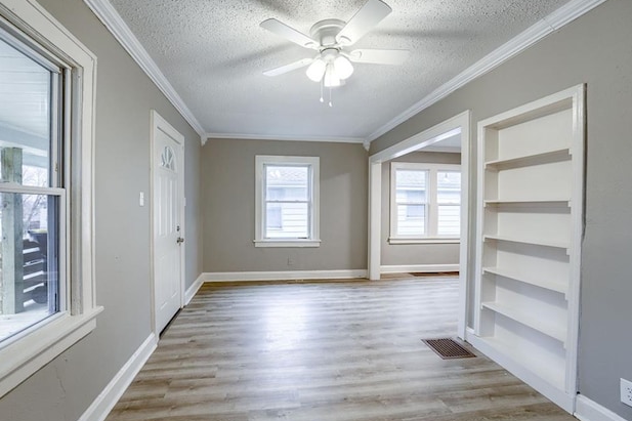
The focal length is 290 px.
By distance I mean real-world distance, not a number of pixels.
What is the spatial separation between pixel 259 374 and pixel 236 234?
3099 millimetres

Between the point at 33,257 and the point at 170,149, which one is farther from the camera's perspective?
the point at 170,149

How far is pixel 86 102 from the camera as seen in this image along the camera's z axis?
1.57 m

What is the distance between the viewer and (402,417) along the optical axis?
5.85ft

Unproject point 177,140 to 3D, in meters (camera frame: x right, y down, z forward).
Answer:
(-1.60, -0.81, 3.35)

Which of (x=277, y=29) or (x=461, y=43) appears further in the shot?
(x=461, y=43)

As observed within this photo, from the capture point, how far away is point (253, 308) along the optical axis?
3593mm

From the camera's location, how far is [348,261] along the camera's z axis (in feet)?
17.5

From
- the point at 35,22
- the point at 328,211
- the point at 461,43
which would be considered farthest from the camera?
the point at 328,211

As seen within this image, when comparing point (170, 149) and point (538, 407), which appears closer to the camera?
point (538, 407)

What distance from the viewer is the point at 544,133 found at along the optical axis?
2171 mm

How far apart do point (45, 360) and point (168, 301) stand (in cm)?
192

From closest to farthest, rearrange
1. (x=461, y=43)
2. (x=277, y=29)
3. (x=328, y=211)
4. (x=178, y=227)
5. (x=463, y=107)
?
1. (x=277, y=29)
2. (x=461, y=43)
3. (x=463, y=107)
4. (x=178, y=227)
5. (x=328, y=211)

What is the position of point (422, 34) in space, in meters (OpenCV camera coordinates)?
(0.75, -1.25, 2.08)

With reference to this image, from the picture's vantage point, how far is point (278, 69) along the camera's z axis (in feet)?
7.03

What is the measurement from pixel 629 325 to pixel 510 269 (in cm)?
89

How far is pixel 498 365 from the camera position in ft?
7.89

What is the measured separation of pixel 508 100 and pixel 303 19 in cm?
168

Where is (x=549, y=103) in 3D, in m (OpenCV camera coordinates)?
(1.56, -0.71, 1.98)

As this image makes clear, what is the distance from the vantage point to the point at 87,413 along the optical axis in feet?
5.16

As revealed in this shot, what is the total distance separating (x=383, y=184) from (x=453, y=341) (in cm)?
328

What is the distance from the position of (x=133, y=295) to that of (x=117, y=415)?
2.51 ft

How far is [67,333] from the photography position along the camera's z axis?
138 cm
